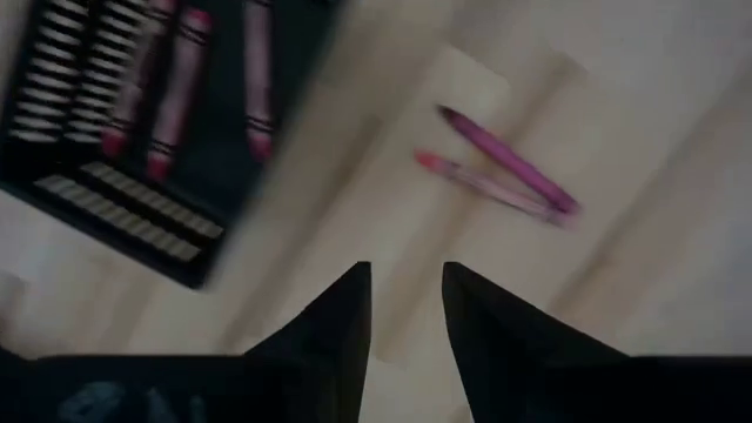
> Work out how far the gripper fingertips are from the black basket seen at x=106, y=129. Measure in cm.
roughly 19.6 centimeters
